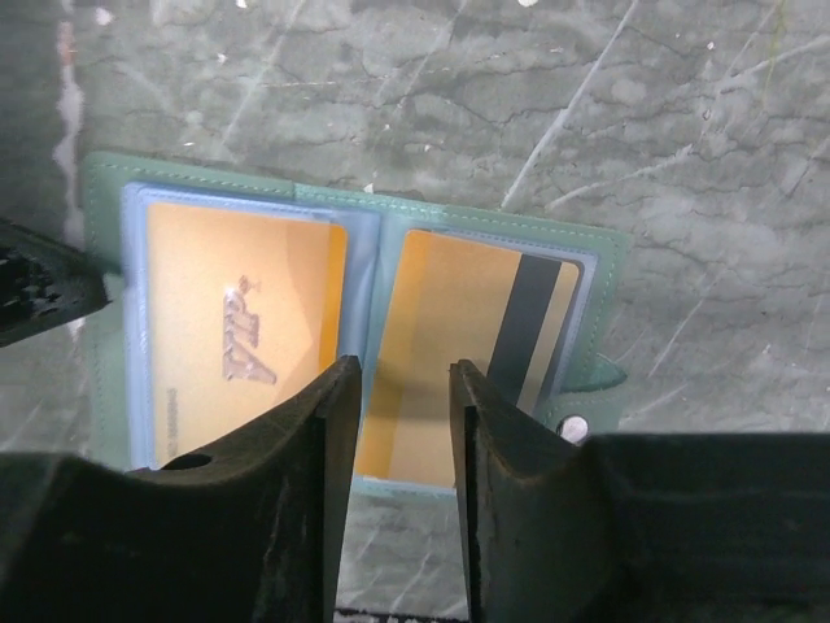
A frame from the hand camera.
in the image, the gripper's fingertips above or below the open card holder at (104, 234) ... below
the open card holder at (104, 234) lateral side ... left
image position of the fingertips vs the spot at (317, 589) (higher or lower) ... higher
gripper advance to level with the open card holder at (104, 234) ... 0.03m
